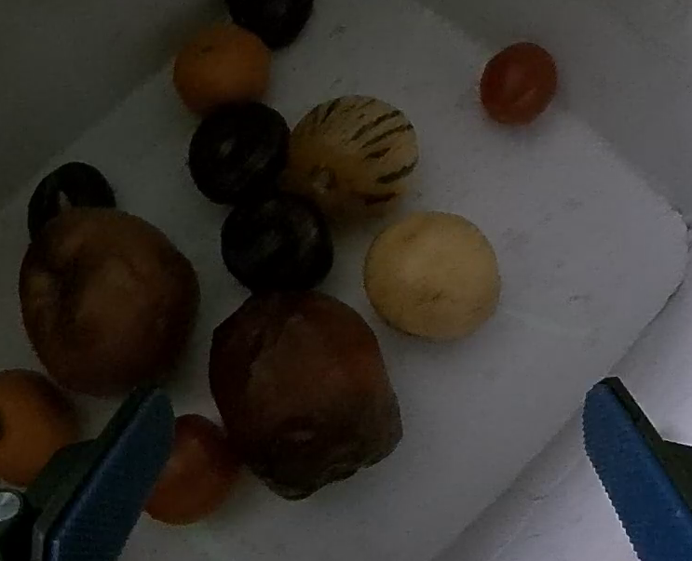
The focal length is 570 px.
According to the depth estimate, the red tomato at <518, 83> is 8.3 inches from the camera.
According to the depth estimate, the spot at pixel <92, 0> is 7.8 inches from the camera.
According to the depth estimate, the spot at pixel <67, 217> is 7.0 inches from the camera.
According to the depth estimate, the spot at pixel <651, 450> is 3.2 inches from the camera.
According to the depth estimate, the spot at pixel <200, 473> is 6.9 inches from the camera.
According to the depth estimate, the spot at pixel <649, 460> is 3.1 inches from the camera.
